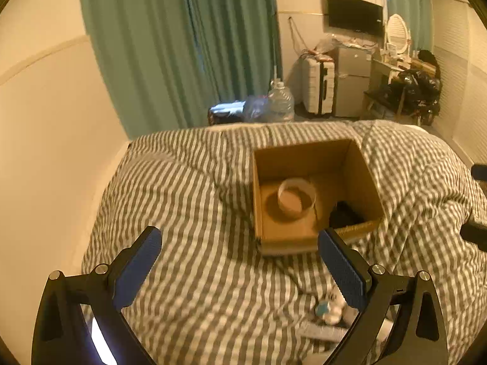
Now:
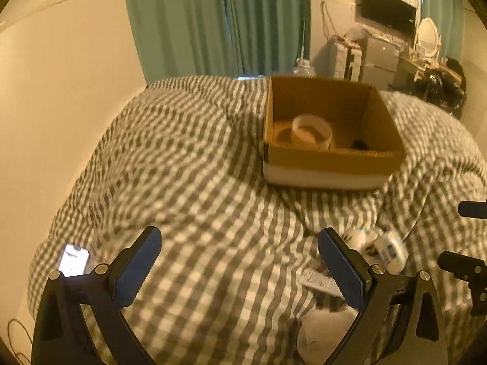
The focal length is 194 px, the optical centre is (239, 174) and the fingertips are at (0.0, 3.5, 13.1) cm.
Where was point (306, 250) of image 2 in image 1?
[301, 308]
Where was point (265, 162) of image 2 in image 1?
[259, 245]
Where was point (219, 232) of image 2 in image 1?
[231, 315]
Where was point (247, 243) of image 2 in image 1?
[253, 317]
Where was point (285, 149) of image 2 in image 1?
[275, 242]
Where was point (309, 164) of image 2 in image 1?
[297, 245]
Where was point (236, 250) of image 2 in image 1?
[247, 326]
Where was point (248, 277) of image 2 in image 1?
[259, 342]
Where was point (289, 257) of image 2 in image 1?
[288, 320]
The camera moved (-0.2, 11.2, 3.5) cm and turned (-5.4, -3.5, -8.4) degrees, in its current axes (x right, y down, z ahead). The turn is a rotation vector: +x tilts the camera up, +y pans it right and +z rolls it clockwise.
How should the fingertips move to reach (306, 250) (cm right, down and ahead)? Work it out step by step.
Same point in image 1: (301, 308)
Lens distortion: too large to triangulate
Depth ≈ 23.4 cm
Right of the camera ≈ 9.0 cm
Down from the camera ≈ 10.2 cm
Offset = (right, down, depth) - fingertips = (9.0, 10.2, 23.4) - (0.0, 3.5, 13.1) = (9.0, 6.7, 10.3) cm
If I closed now, would that point be between the fingertips? no
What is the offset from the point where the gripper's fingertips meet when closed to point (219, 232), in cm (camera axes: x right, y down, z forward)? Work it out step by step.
Same point in image 1: (231, 315)
Lens distortion: too large to triangulate
Depth ≈ 20.5 cm
Right of the camera ≈ -2.2 cm
Down from the camera ≈ 6.4 cm
Offset = (right, down, depth) - fingertips = (-2.2, 6.4, 20.5) - (0.0, 3.5, 13.1) = (-2.2, 2.9, 7.4) cm
If I closed now, would that point be between the fingertips? no
